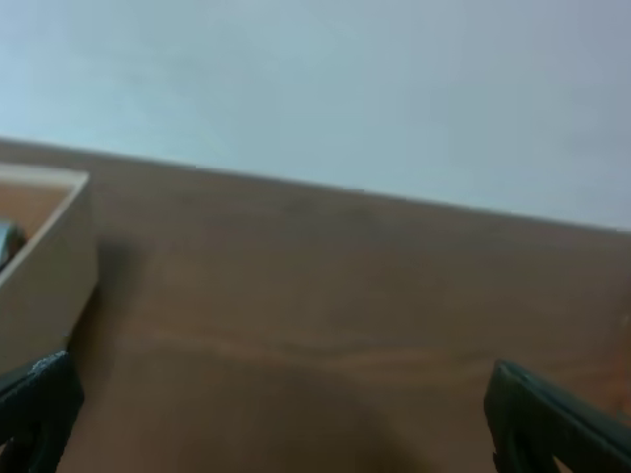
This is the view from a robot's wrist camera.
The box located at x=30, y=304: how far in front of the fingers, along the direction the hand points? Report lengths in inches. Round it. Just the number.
5
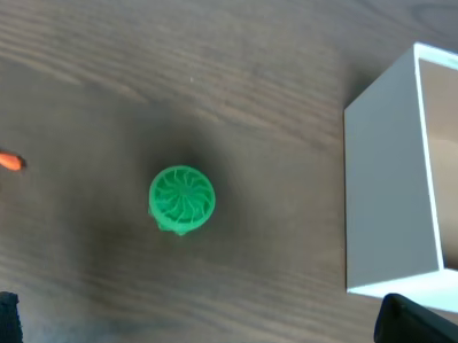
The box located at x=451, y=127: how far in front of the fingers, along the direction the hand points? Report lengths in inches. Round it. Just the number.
11
